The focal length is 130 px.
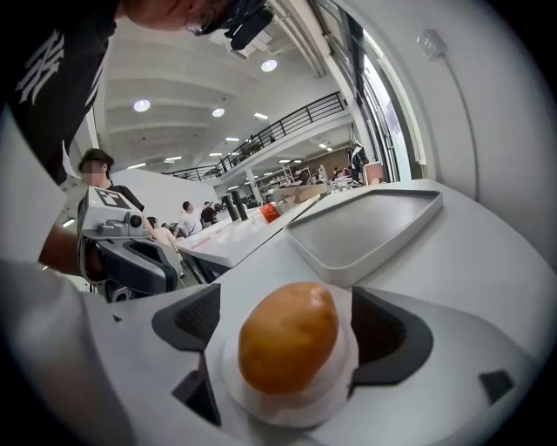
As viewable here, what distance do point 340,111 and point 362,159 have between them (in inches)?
76.52

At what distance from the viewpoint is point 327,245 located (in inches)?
9.26

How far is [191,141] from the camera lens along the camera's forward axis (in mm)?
4205

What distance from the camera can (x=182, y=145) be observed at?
4.153 metres

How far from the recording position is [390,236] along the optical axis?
18.5 cm

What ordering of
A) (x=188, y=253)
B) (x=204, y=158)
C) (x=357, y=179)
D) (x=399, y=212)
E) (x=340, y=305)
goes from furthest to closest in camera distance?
(x=204, y=158) > (x=357, y=179) > (x=188, y=253) > (x=399, y=212) > (x=340, y=305)

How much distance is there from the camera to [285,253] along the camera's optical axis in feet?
0.942

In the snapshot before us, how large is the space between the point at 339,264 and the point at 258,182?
5985 mm

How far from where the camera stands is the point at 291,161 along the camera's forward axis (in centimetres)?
531.2

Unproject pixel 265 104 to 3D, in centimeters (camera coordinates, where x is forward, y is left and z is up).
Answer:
(365.0, 51.2, 409.9)

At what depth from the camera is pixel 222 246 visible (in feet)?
1.364

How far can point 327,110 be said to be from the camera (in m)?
3.203

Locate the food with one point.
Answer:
(287, 335)

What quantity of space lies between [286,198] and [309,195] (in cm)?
14.6

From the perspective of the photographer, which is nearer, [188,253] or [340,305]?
[340,305]

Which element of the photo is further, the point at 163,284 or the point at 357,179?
the point at 357,179

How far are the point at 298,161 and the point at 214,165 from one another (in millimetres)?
3886

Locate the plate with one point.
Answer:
[291, 412]

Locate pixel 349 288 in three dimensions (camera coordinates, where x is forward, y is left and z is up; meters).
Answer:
(0.138, -0.084, -0.080)
